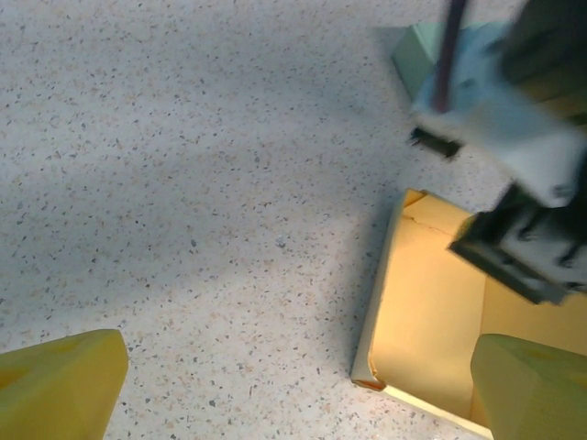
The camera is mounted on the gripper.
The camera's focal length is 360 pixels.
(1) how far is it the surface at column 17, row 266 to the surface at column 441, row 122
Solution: 255 millimeters
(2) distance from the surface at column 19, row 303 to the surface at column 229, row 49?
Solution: 254 millimeters
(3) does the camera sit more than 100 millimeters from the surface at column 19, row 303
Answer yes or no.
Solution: yes
